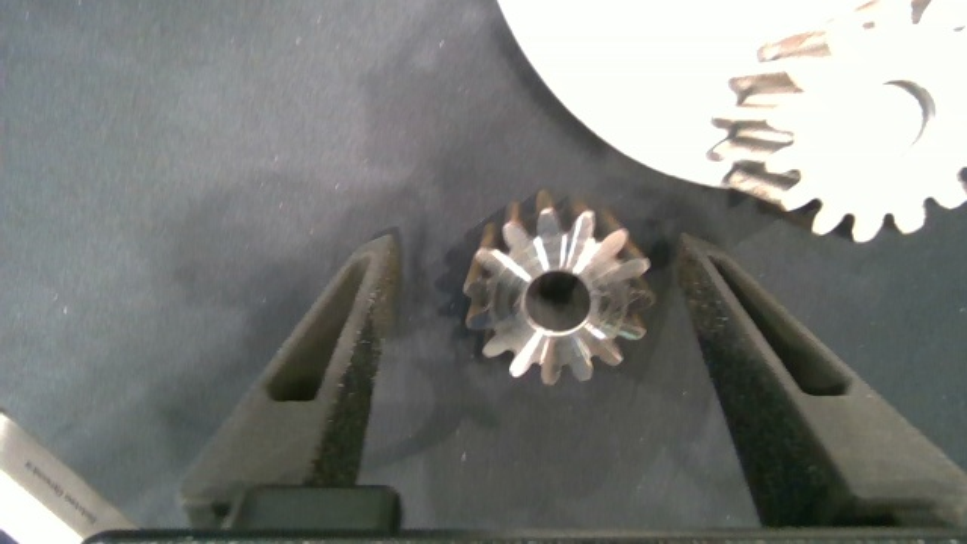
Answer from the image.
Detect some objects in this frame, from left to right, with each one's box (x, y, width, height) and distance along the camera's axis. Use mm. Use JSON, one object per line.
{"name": "small metal gear", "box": [464, 192, 187, 193], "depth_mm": 119}
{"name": "white round plate", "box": [500, 0, 345, 186], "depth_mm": 109}
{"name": "large metal gear", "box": [710, 0, 257, 242], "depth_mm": 86}

